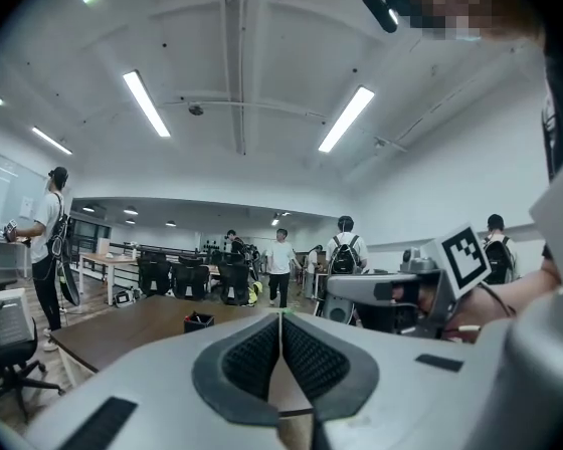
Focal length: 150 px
Comparing point column 303, row 240 and point column 185, row 187, the smaller distance from the camera belongs to point column 185, row 187.
The camera sees point column 395, row 149 at a depth of 2.32 m.
Point column 280, row 94 appears at a camera distance of 1.92 m.
By my estimate, point column 392, row 255 is 2.41 m from the camera.
Between point column 303, row 240 and point column 185, row 187, the distance is 3.67 m.
